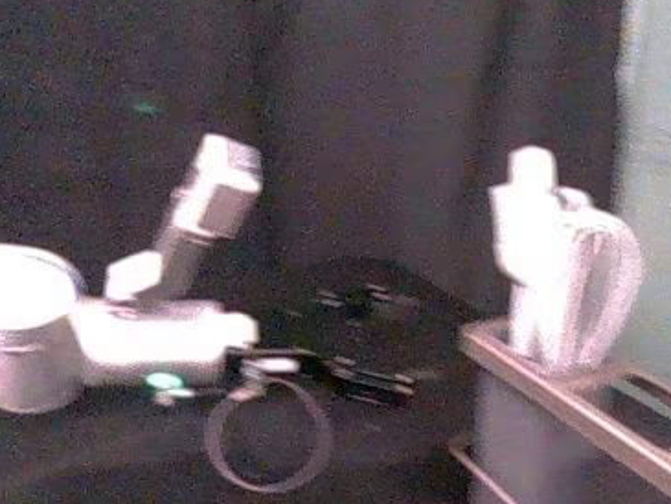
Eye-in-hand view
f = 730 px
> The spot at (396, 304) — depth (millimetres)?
Roughly 549mm.
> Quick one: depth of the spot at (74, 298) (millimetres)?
Roughly 461mm.
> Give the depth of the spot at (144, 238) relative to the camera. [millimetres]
Roughly 902mm.
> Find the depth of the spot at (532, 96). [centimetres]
Roughly 96.3cm.
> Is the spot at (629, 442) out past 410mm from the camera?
No.
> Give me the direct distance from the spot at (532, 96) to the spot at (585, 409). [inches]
Roughly 28.0in.
